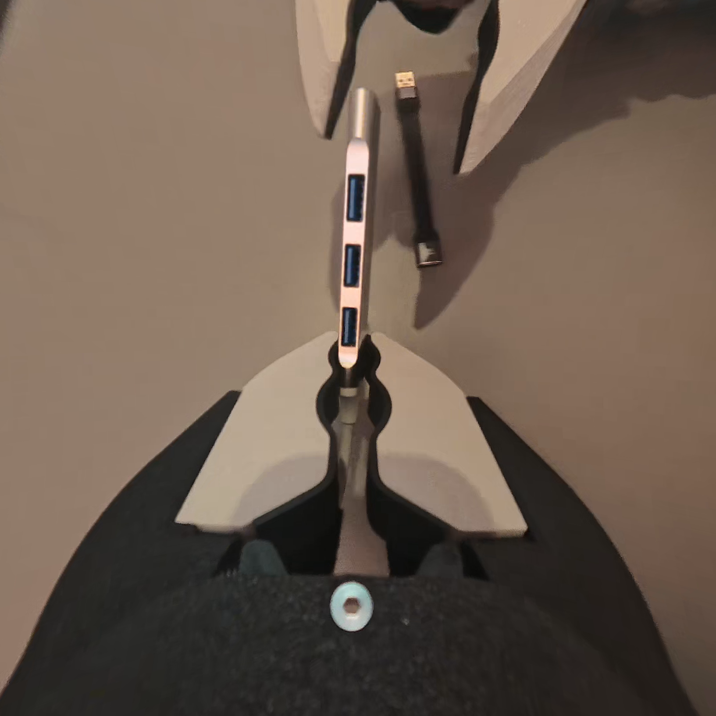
[request] For this image, determine the depth of point column 677, row 430. I need it in cm.
[reply] Roughly 22.1 centimetres.
[request] Taking depth into account, what's the distance between point column 677, row 430 and point column 702, row 343 in cm?
[reply] Approximately 5.9 centimetres.
[request] What distance separates point column 482, row 213 from the camera in cm?
[reply] 24.1 centimetres.
[request] Distance of point column 590, row 279 from the lens in cm?
[reply] Roughly 23.5 centimetres.
[request] Looking at this photo, what's the depth of point column 539, row 512 in cm?
[reply] Around 6.6 centimetres.
[request] How far is point column 702, row 343 from me, looking through this camera in cm?
[reply] About 22.8 centimetres from the camera.
